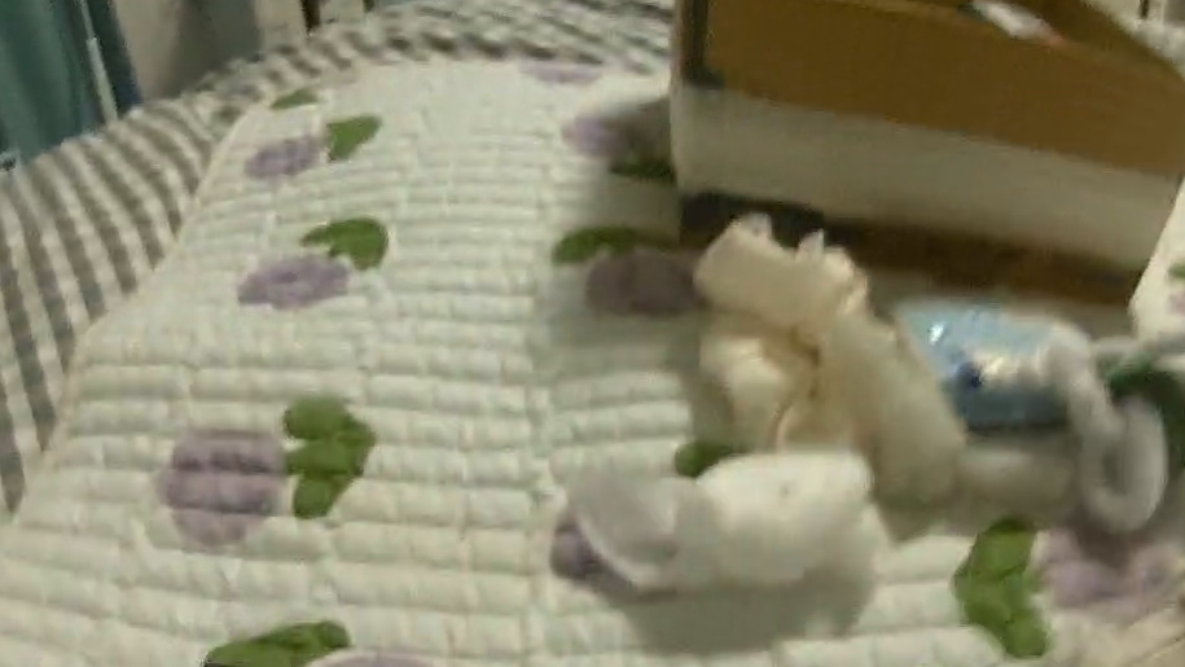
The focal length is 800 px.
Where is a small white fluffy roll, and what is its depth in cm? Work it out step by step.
Pixel: (771, 525)
Endpoints: (718, 464), (727, 588)
Apparent span = √((727 - 718)² + (588 - 464)²) = 124 px
Actual span ≈ 3.1 cm
Depth = focal length · actual span / apparent span = 800 · 3.1 / 124 = 20.0 cm
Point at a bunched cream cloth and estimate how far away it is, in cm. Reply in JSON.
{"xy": [790, 350], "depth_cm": 22.7}
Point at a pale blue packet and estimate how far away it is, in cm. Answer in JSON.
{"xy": [991, 363], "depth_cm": 22.2}
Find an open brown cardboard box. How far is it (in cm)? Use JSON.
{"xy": [939, 65], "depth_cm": 22.9}
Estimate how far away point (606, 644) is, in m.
0.201
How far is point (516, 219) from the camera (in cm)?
31.9
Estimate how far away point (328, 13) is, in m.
1.483
